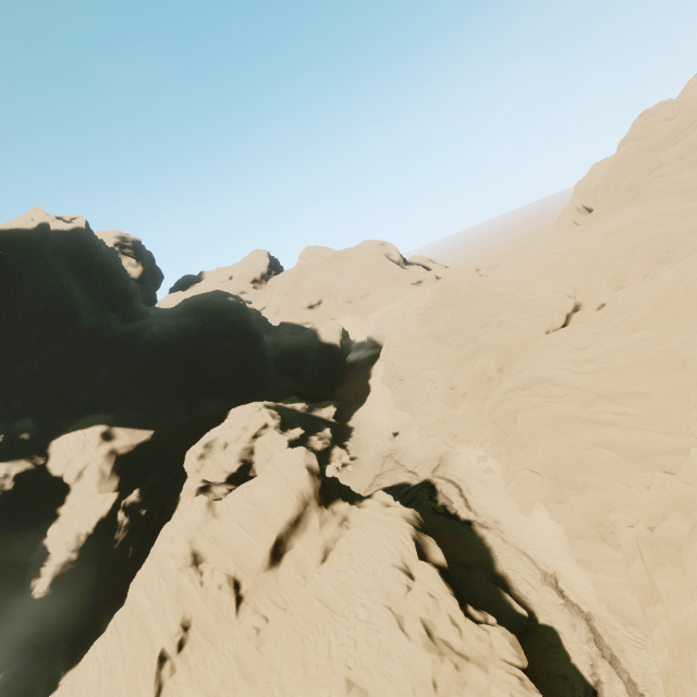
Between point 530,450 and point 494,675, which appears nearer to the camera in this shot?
point 494,675

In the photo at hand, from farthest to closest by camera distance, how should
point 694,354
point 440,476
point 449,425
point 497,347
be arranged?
point 449,425, point 440,476, point 497,347, point 694,354

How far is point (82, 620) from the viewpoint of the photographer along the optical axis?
115 ft

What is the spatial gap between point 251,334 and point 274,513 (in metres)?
41.0

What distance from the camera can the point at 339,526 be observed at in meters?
24.3

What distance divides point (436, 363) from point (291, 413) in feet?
69.3

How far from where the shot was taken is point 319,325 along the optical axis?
74.3 meters

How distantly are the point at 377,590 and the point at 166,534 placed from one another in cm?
1579

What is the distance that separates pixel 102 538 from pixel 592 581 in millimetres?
43558

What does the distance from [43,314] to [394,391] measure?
47739 millimetres

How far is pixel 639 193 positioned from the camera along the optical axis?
3020 cm

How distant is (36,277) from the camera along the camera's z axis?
4238 centimetres

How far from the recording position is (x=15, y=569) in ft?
110

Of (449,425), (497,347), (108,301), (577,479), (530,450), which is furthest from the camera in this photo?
(108,301)

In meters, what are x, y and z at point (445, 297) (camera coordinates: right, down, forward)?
(13.73, -7.13, 49.09)

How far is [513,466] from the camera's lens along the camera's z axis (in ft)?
96.0

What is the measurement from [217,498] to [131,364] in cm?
2424

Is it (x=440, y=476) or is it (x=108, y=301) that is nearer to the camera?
(x=440, y=476)

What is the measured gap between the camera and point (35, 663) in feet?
107

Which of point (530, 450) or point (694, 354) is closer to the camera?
point (694, 354)

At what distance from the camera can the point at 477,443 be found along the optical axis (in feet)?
118

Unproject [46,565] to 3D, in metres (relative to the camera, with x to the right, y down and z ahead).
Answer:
(-28.75, 20.67, 33.16)

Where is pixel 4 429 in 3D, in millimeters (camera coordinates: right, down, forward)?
(-37897, 8949, 38438)
